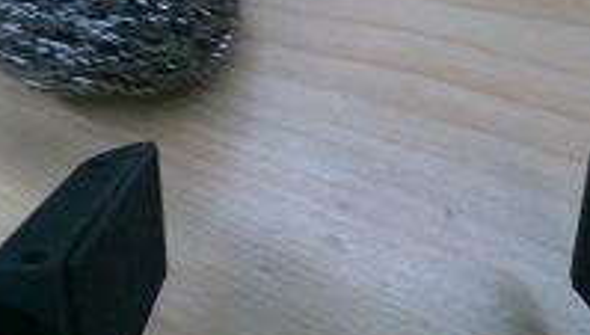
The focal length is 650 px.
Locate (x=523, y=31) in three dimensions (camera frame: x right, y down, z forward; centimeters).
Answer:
(5.3, -3.2, 14.7)

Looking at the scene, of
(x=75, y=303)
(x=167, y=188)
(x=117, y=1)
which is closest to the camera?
(x=75, y=303)

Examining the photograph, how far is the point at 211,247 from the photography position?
5.00 inches

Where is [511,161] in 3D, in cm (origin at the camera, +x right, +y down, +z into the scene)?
(4.5, -0.1, 13.2)

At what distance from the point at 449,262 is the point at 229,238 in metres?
0.043

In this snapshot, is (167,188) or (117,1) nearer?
(117,1)

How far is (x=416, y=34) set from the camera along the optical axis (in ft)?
0.486

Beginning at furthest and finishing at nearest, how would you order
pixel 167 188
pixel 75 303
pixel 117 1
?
1. pixel 167 188
2. pixel 117 1
3. pixel 75 303

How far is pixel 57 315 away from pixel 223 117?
0.262 ft

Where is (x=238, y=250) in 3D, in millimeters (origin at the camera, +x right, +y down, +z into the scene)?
(-11, 16, 126)

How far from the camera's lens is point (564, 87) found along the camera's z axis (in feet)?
0.457

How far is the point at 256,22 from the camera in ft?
0.499

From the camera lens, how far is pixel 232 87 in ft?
0.472

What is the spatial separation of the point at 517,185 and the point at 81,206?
0.088 m

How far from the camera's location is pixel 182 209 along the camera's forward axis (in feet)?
0.431

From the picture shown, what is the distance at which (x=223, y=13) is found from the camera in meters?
0.131

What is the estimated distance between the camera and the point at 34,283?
0.065 m

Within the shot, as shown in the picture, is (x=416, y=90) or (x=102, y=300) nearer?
(x=102, y=300)

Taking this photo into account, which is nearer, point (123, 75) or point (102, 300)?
point (102, 300)

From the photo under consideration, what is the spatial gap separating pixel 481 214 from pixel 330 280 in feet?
0.108

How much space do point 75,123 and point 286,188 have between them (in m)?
0.049

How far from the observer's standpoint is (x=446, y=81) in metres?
0.142
